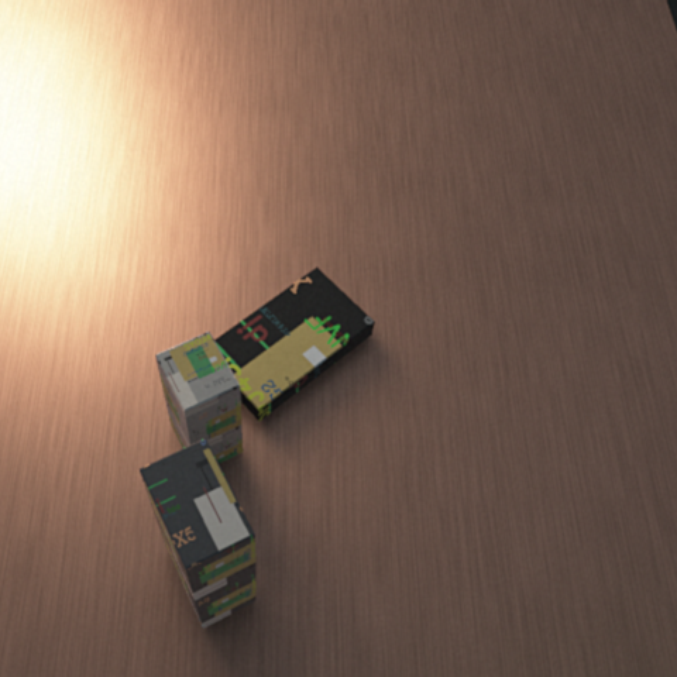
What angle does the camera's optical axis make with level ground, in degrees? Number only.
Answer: 60
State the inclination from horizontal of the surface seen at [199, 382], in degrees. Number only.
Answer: 0
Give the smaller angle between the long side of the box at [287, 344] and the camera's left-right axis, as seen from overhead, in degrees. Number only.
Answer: 43
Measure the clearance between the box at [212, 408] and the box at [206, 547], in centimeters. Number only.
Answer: 3
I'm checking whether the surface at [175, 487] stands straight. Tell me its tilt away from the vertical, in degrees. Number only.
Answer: 90
